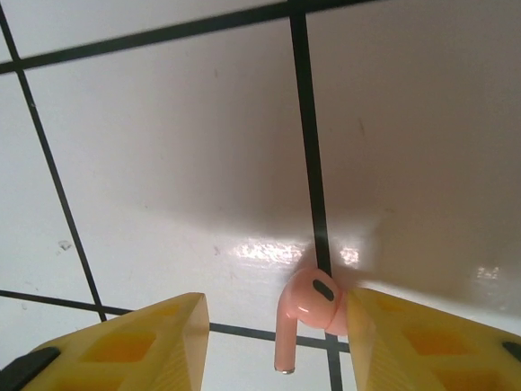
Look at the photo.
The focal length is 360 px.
A curtain drawn sideways across the camera's view hides the pink earbud located at (311, 300) sooner than the tile located at (90, 0). Was it drawn from the right or left?
1: right 2: left
=> 1
If a box is put right beside the pink earbud located at (311, 300) on its left-hand side in the picture, is it horizontally closer to the tile located at (90, 0) than the pink earbud located at (311, 300) is?
1: no 2: yes
=> 2
Which of the pink earbud located at (311, 300) or the tile located at (90, 0) has the larger y coordinate if y increases downward in the image?
1: the tile 2: the pink earbud
=> 2
